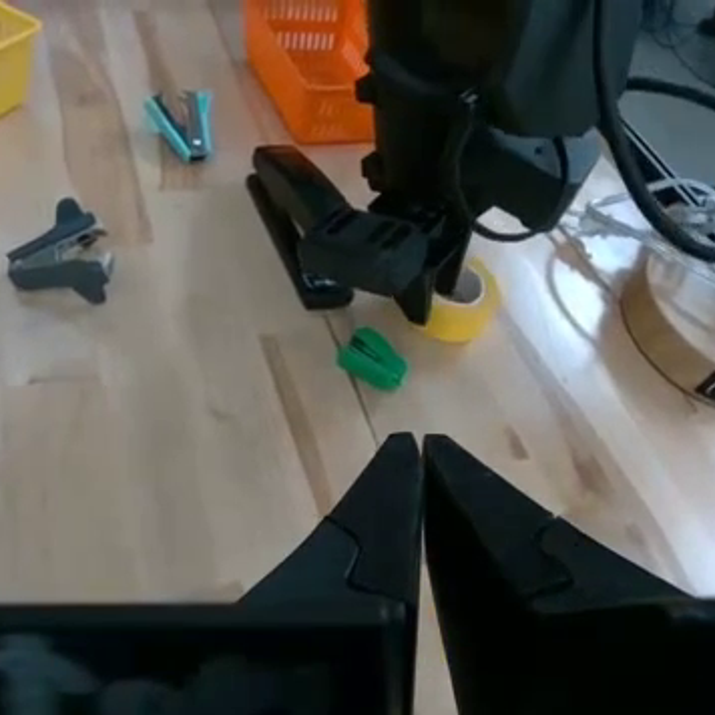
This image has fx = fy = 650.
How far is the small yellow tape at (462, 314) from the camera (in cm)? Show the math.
Actual span: about 5.3 cm
Edges: (437, 338), (494, 275)
Span in pixels = sqrt((494 - 437)^2 + (338 - 275)^2) = 85 px
Depth = focal length * actual span / span in pixels = 650 * 5.3 / 85 = 40.5 cm
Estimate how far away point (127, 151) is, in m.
0.444
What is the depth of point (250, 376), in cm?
35.9
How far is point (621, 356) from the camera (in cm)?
45.3
